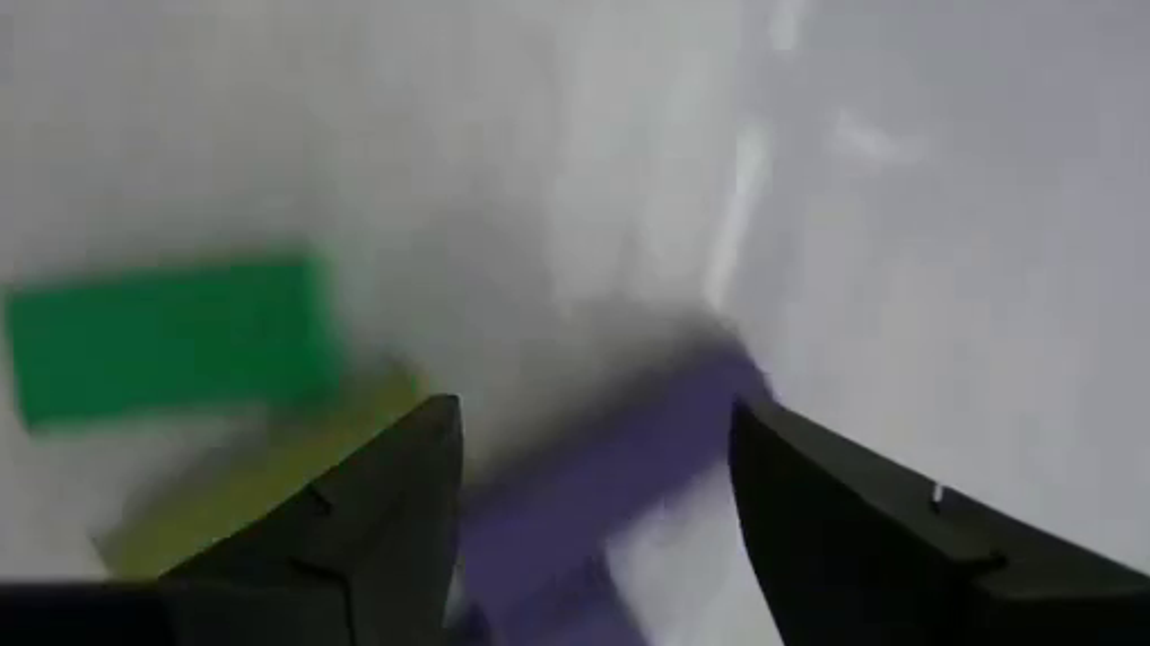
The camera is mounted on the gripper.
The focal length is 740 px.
### I need the width of the green block at (x=199, y=335).
about 2.7cm

### How far into the scene is the long purple block at (x=617, y=466), counting from the camera?
about 14.9cm

### Can you tell whether the long purple block at (x=617, y=466) is broader than 4cm? True or false?
false

### Not the pixel distance, the real one: how far is the long purple block at (x=617, y=466) from the green block at (x=199, y=335)?
about 8.7cm

